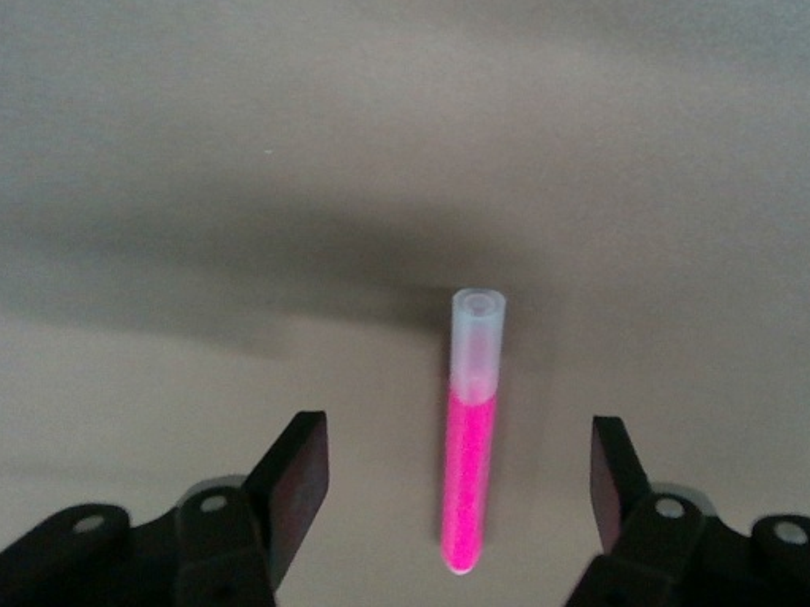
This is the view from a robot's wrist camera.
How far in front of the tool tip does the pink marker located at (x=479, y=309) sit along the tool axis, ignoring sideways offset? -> 0.021 m or so.
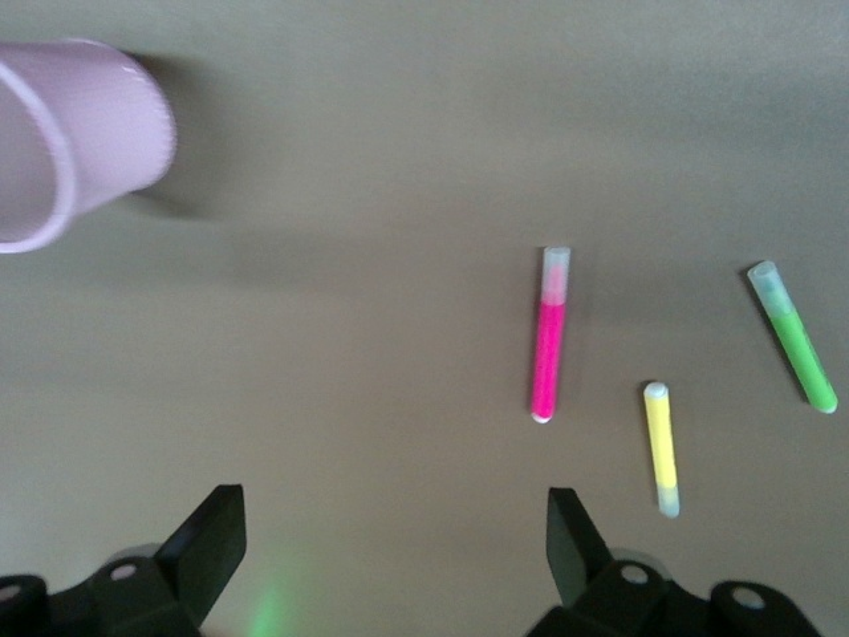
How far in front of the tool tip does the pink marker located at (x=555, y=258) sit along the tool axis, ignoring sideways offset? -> 0.159 m or so.
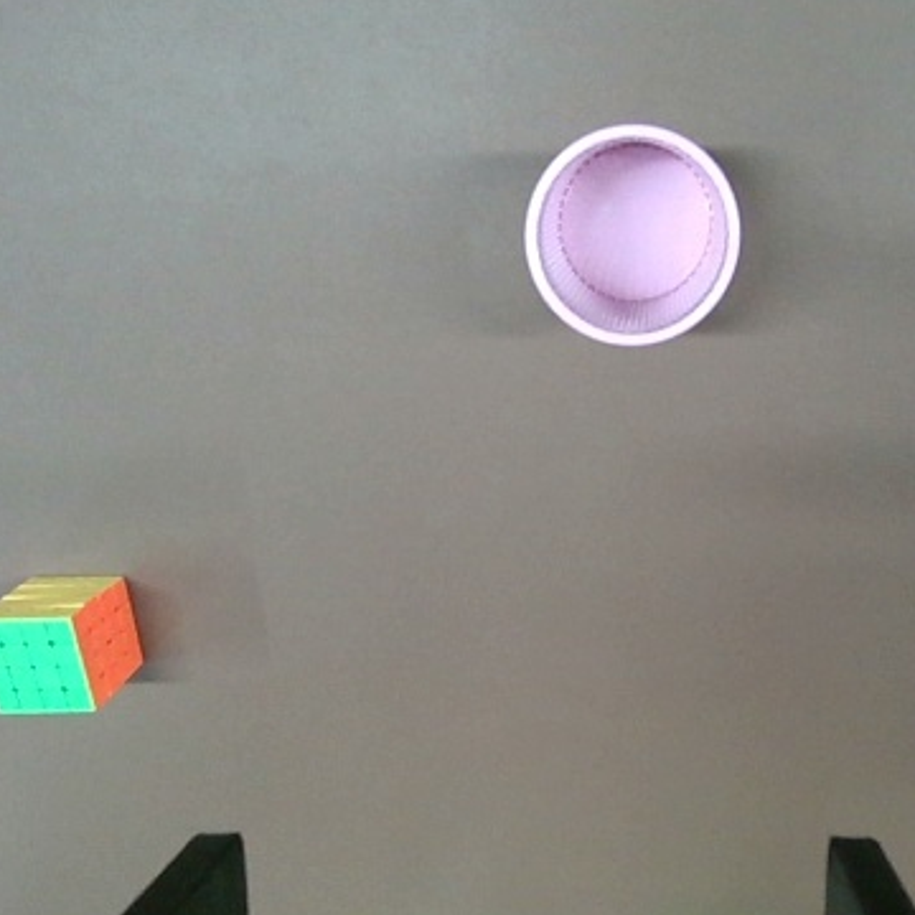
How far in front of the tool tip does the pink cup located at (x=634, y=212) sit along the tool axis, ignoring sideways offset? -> 0.346 m or so.
